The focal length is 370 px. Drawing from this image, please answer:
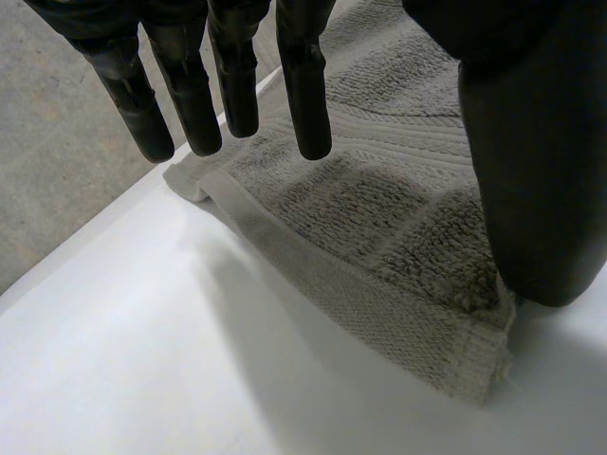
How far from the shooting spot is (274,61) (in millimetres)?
625

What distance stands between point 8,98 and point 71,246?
20.8 cm

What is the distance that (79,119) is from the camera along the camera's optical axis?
523 mm

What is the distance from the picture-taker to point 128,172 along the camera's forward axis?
57.0 cm

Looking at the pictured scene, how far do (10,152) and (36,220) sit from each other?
98mm

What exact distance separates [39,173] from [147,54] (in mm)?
229

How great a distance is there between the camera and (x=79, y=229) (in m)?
0.56

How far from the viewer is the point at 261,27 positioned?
604 millimetres

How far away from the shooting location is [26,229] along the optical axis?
52.9 cm

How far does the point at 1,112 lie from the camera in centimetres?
48.2

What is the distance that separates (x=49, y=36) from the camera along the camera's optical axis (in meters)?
0.48

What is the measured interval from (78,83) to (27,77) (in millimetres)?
57

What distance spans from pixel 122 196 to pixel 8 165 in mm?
145

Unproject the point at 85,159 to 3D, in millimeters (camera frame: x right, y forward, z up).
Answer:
(-319, 540, 104)

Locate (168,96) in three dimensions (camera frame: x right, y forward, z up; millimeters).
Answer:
(-207, 563, 205)

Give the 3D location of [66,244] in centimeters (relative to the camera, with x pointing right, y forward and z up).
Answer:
(-34.5, 53.7, -2.0)

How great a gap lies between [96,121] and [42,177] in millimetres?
109

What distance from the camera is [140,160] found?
0.57 m
